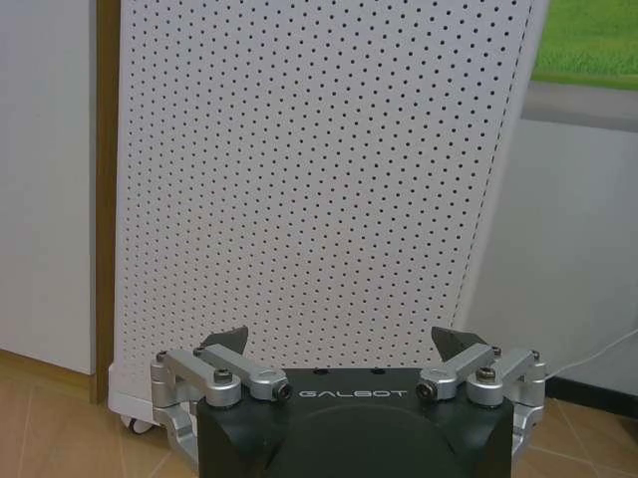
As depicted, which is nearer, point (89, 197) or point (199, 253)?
point (199, 253)

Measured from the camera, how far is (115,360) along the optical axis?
0.662 meters

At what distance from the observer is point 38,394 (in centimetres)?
78.0

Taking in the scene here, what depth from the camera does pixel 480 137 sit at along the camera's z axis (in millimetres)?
466

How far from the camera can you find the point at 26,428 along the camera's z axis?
2.298ft

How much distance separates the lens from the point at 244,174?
53.7 cm

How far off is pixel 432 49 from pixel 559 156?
2.071ft

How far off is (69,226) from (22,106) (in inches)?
8.10

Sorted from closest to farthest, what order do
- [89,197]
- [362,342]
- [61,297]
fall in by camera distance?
[362,342] → [89,197] → [61,297]

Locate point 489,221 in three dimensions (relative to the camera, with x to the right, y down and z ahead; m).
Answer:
(0.222, -0.029, 0.508)

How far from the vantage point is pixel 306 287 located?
0.553 meters

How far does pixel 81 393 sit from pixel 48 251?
293 mm

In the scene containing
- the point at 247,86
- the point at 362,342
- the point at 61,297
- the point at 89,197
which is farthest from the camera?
the point at 61,297

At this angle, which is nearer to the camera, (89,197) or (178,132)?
(178,132)

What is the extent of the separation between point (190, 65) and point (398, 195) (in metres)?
0.324

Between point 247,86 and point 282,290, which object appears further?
point 282,290

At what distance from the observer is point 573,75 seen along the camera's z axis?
0.871 metres

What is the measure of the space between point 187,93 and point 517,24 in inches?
16.24

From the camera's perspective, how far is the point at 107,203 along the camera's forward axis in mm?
665

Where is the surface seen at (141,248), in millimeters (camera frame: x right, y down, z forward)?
(-273, 7, 601)

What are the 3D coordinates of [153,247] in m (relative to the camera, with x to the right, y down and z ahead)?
(-0.252, 0.006, 0.596)

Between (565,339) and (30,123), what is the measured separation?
49.05 inches

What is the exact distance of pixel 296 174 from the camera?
0.521m
